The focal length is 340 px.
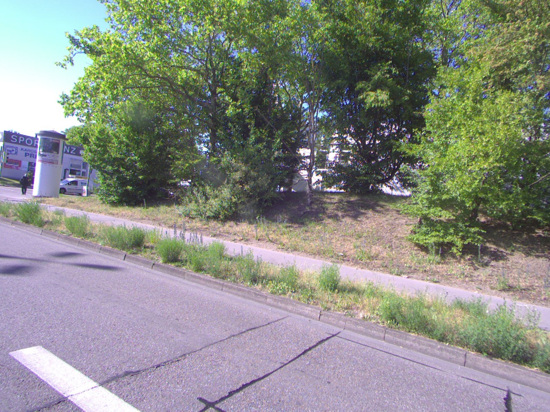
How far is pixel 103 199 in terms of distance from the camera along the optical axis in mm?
18268

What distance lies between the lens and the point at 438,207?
1007 centimetres

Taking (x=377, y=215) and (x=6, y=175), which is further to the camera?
(x=6, y=175)

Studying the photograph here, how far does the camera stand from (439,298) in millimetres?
5769

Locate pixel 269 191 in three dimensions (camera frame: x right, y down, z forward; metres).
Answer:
(-0.22, -0.60, 14.67)

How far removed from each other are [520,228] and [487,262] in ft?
6.18

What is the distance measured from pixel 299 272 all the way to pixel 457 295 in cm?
341

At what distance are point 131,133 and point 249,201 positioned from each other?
7.09 m

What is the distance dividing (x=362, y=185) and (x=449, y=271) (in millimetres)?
7897

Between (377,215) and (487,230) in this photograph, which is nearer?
(487,230)

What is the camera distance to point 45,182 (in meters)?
21.4

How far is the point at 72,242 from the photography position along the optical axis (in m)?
9.23

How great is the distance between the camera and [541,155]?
28.6 feet

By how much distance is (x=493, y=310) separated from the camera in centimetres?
595

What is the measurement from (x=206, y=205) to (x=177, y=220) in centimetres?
137

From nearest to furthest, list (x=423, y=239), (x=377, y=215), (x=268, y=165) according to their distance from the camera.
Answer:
(x=423, y=239) < (x=377, y=215) < (x=268, y=165)

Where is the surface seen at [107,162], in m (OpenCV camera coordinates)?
(-8.49, -2.12, 17.58)

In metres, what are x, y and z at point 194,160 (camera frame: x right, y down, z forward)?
(-3.60, -1.95, 15.42)

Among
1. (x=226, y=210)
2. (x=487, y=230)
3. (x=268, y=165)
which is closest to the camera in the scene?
(x=487, y=230)

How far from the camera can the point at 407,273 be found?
8657 mm

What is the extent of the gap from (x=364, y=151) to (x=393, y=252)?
22.9 feet

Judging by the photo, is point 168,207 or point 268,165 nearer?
point 268,165

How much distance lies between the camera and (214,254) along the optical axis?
7.87 m
